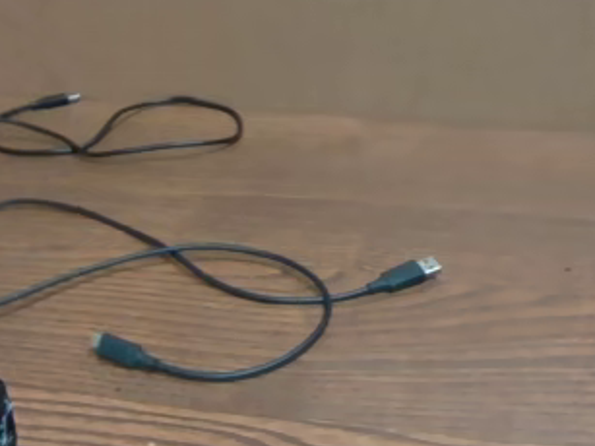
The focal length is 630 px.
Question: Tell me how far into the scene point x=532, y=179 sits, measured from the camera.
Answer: Depth: 51 centimeters.

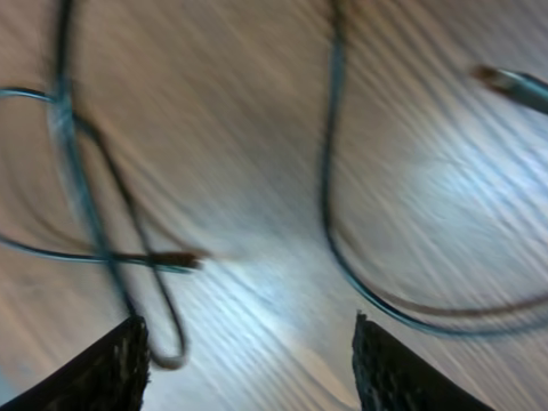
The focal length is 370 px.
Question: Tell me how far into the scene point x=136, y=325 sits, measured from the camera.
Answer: Depth: 8 centimeters.

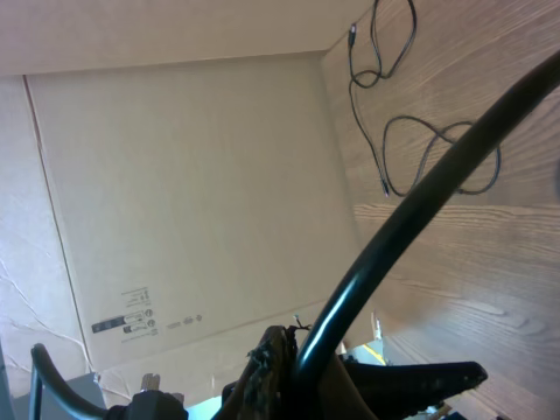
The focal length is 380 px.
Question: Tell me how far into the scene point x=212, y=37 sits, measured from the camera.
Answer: Depth: 72 centimeters.

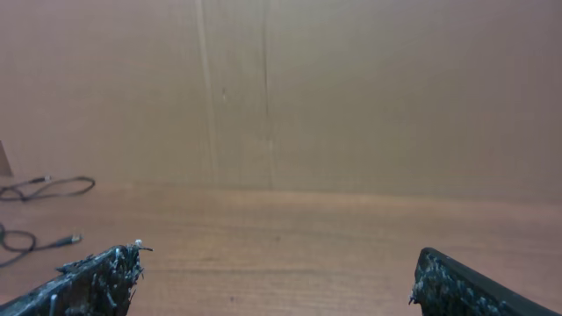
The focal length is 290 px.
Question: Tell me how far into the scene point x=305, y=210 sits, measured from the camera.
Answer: Depth: 58 centimeters.

